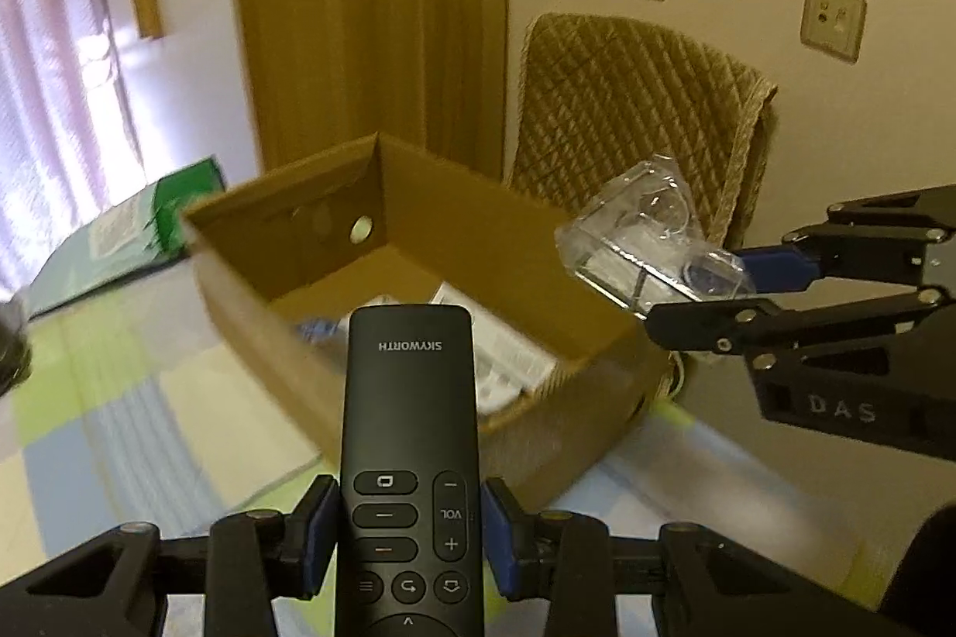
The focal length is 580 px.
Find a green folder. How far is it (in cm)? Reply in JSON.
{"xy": [147, 235], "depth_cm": 58.6}
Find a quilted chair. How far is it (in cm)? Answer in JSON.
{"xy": [643, 111], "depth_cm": 73.7}
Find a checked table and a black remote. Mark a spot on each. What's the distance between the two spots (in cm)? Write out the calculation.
Checked table: pixel (62, 444), depth: about 42.5 cm
Black remote: pixel (408, 444), depth: about 15.7 cm
Gap in the image plane: about 30.4 cm
Depth gap = 42.5 - 15.7 = 26.8 cm
Total distance = sqrt(gap in the image plane^2 + depth gap^2) = sqrt(30.4^2 + 26.8^2) = 40.5 cm
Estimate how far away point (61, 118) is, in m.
1.173
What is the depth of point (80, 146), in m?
1.242
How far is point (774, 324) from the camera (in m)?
0.148
